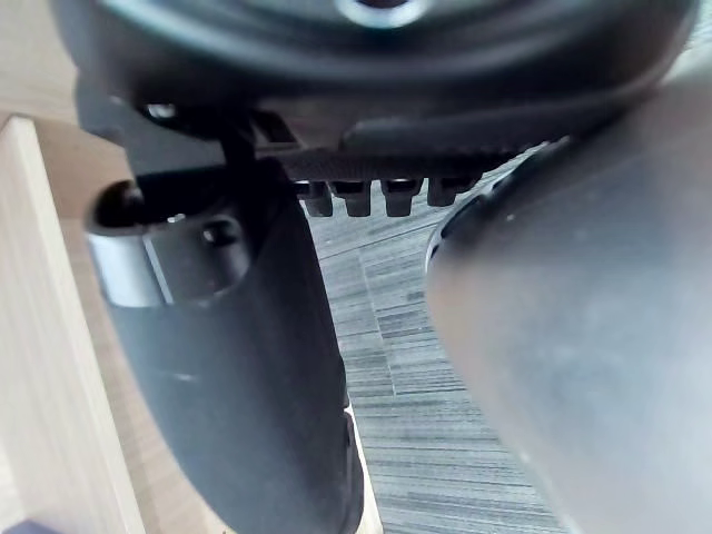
Find a wood panel and give the pixel.
column 45, row 334
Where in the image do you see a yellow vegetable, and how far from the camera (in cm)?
This photo doesn't show any yellow vegetable.
From pixel column 482, row 304, how far is pixel column 33, row 155 (cm)?
around 48.3 cm
